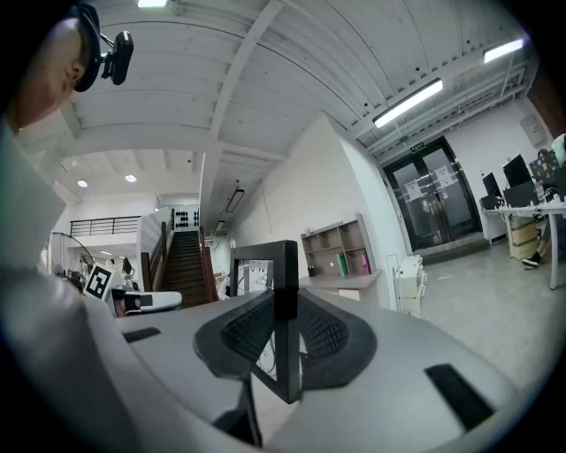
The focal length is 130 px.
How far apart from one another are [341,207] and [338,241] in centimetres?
40.8

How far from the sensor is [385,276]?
1.11 meters

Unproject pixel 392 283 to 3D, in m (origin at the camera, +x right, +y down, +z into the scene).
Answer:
(1.141, 0.625, 1.149)

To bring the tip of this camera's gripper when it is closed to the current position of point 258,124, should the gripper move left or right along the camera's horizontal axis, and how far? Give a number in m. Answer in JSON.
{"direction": "left", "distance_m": 0.384}

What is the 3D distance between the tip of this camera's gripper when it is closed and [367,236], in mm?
1392

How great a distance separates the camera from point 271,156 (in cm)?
206.8

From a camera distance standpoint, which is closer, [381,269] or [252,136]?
[381,269]

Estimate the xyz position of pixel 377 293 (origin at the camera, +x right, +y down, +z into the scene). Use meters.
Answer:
(0.949, 0.708, 1.148)

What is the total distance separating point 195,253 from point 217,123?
4673mm

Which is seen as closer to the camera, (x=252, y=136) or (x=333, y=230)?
(x=333, y=230)

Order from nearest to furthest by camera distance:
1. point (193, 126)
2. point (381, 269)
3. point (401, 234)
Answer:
point (381, 269), point (193, 126), point (401, 234)

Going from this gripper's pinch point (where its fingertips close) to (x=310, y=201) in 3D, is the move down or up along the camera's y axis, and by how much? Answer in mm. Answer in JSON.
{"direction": "up", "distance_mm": 400}

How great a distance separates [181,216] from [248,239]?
5.49 m

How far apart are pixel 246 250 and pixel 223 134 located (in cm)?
213.7

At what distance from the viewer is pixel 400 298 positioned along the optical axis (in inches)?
43.85

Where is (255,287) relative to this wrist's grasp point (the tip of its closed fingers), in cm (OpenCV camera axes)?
(-2.5, 1.1, 2.2)

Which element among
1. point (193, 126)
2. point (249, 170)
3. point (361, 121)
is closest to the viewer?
point (193, 126)

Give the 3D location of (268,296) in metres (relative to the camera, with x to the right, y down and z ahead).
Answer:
(-0.013, 0.054, 0.094)

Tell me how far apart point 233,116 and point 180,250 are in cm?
496.4

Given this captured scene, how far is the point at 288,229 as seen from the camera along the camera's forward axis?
91.72 inches

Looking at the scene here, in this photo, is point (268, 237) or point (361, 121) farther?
point (268, 237)

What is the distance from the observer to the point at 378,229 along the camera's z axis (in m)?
1.26

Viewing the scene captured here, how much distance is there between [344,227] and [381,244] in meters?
0.44

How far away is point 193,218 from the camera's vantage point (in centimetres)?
671.0

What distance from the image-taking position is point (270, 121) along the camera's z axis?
1625mm

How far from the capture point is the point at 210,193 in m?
2.64

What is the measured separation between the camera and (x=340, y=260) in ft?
4.45
